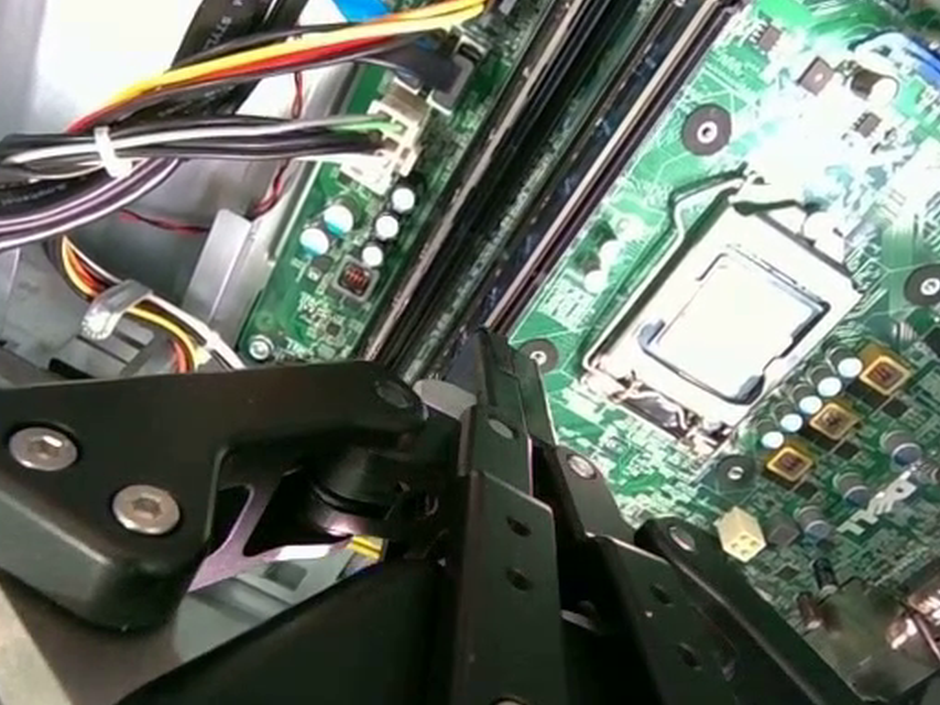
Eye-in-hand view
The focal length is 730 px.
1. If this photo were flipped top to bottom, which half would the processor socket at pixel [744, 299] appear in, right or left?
right
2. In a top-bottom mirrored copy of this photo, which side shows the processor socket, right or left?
right
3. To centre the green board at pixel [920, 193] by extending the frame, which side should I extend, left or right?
right
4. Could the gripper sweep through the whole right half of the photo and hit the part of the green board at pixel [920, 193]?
yes
